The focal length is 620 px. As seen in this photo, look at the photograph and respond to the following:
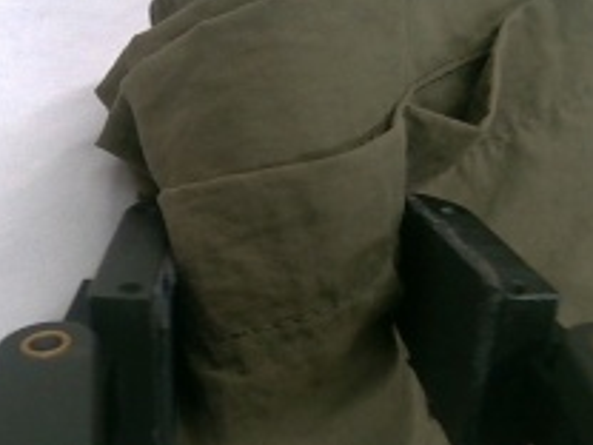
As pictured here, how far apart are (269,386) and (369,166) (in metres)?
0.033

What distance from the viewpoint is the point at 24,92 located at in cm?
10.9

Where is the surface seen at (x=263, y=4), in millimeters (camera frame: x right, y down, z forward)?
(-4, -28, 80)

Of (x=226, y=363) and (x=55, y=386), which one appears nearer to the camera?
(x=55, y=386)

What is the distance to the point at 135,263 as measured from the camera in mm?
78

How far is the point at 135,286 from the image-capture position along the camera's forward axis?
0.073 metres

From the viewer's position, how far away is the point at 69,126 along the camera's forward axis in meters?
0.112

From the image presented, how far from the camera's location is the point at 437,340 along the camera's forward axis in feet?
0.283

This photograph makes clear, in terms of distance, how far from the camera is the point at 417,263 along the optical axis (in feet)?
0.304

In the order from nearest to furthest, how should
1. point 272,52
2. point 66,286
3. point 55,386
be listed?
point 55,386 → point 272,52 → point 66,286

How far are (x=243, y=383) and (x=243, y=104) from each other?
37 mm

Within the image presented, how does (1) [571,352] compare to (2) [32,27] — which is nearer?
(1) [571,352]

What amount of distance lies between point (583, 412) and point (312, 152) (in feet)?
0.139

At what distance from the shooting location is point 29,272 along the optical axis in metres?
0.100

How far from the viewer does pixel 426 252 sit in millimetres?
91

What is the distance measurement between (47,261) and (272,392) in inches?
1.83

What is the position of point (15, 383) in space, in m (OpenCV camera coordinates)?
(-0.028, 0.016, 0.059)

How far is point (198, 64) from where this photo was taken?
81 millimetres

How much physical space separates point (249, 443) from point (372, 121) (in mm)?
48

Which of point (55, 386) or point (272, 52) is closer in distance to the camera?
point (55, 386)

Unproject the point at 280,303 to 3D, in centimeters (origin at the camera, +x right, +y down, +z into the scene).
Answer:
(-0.2, 1.1, 8.4)

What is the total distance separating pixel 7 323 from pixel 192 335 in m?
0.035

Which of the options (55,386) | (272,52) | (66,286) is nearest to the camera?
(55,386)
